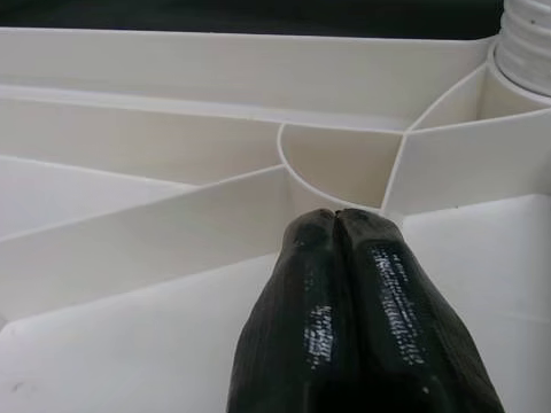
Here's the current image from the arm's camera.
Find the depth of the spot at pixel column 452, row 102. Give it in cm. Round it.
16 cm
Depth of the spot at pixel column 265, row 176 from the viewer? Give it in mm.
136 mm
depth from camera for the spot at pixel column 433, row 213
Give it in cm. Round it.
15 cm
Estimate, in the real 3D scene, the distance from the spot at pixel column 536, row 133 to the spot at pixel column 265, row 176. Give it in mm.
82 mm
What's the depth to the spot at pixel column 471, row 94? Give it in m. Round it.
0.16 m
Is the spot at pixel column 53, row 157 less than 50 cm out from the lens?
Yes
